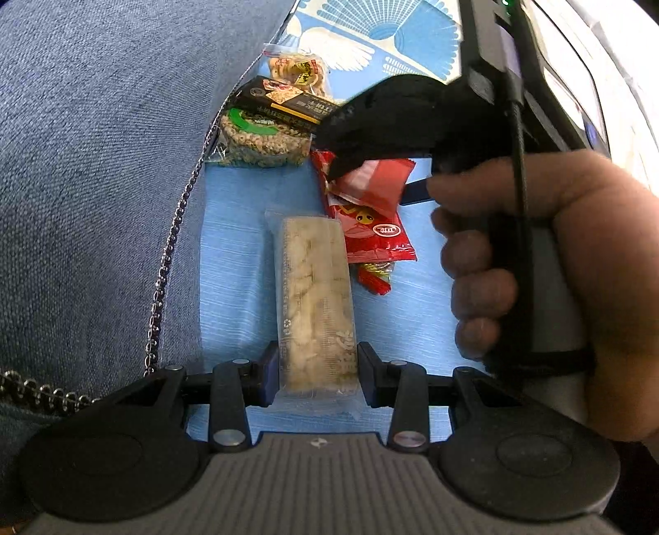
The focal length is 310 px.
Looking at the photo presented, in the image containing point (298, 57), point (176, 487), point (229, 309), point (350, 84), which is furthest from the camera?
point (350, 84)

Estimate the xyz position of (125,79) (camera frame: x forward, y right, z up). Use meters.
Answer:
(0.064, -0.059, 0.059)

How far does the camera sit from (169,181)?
128mm

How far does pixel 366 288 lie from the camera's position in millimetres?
221

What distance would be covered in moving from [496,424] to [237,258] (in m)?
0.17

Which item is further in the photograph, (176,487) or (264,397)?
(264,397)

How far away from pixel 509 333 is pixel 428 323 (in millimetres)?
137

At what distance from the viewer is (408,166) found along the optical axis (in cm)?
25.5

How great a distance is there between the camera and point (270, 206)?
0.737ft

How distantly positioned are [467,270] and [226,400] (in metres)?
0.10

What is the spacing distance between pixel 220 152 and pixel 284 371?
0.568ft

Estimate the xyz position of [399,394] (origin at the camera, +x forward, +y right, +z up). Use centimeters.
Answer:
(7.9, 2.2, -3.4)

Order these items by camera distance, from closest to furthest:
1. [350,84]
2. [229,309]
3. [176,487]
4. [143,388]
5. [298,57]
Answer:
[176,487], [143,388], [229,309], [298,57], [350,84]

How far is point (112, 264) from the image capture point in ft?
0.28

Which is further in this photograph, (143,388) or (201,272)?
(201,272)

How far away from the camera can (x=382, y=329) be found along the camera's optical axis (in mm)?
211

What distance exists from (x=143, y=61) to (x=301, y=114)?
6.92 inches

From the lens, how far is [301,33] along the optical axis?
0.41 m

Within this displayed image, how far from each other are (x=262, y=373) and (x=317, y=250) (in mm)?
94

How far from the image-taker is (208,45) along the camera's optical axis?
112 millimetres

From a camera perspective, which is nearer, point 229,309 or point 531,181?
point 531,181

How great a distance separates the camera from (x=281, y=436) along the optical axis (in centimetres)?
6.1

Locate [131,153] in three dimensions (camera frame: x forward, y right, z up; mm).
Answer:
(83, -64, 41)
